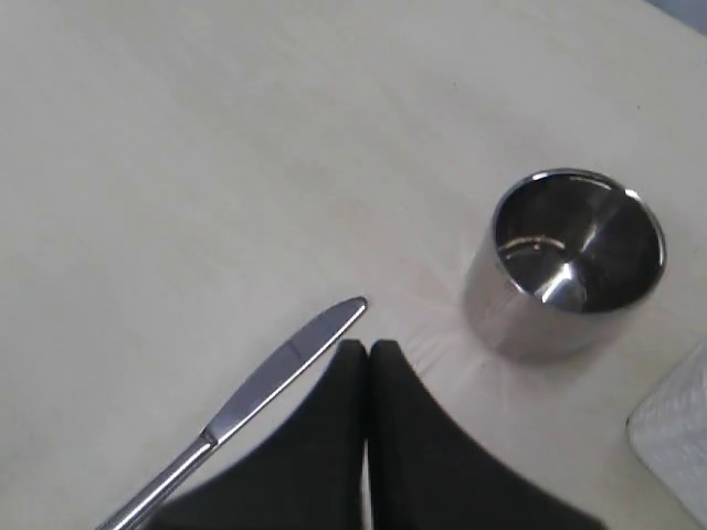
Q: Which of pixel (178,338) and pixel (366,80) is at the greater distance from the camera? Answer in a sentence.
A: In terms of distance to the camera, between pixel (178,338) and pixel (366,80) the larger belongs to pixel (366,80).
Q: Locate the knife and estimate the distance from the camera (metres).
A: (289,360), 0.273 metres
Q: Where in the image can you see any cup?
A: (566,260)
